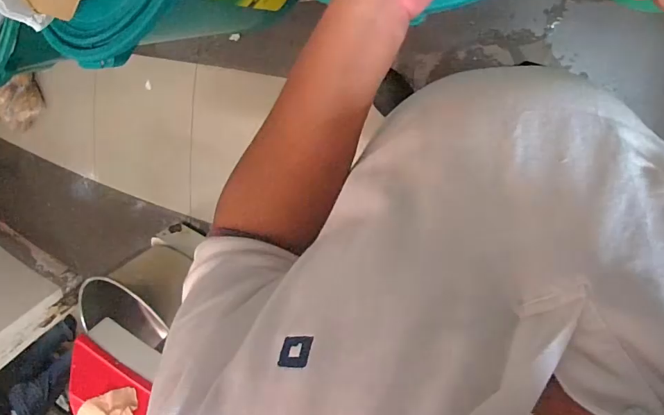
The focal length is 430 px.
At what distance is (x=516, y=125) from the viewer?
247mm

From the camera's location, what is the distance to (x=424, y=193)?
0.774 ft

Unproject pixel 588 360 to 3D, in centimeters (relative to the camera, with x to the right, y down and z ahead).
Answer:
(9.8, 6.7, 14.2)

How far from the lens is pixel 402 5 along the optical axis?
0.289 meters

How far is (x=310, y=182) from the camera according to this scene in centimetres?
31.8

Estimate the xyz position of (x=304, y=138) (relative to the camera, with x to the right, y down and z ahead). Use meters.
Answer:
(-0.021, -0.050, 0.312)

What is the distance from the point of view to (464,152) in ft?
0.811

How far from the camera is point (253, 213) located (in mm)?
331

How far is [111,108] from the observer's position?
1750 millimetres

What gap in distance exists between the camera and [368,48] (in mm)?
296

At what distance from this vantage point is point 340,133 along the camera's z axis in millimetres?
316

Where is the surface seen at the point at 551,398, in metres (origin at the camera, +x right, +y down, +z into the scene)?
(0.081, 0.080, 0.143)
